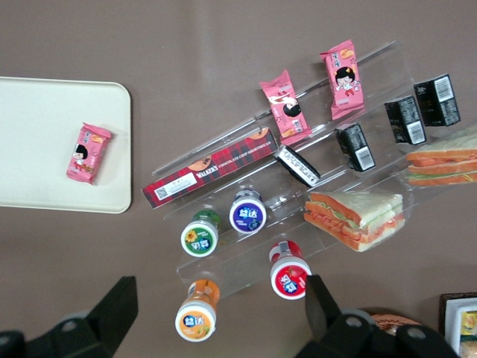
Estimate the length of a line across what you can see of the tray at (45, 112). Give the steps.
Actual size ≈ 26.7 cm
Opposite edges: (65, 80), (65, 209)
Size in pixels = 209 - 80 = 129 px
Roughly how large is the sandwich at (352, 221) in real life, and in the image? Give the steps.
Actual size ≈ 14.7 cm
Opposite edges: (304, 219), (403, 224)
Size in pixels = √((403 - 304)² + (224 - 219)²) = 99 px
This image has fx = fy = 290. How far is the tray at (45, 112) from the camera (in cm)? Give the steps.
Distance = focal length × actual size / size in pixels = 290 × 26.7 / 129 = 60.0 cm
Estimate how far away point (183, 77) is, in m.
0.561
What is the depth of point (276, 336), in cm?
64.4
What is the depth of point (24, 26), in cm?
55.4
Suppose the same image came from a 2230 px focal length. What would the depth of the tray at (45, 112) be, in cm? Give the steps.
Distance = focal length × actual size / size in pixels = 2230 × 26.7 / 129 = 461.6 cm
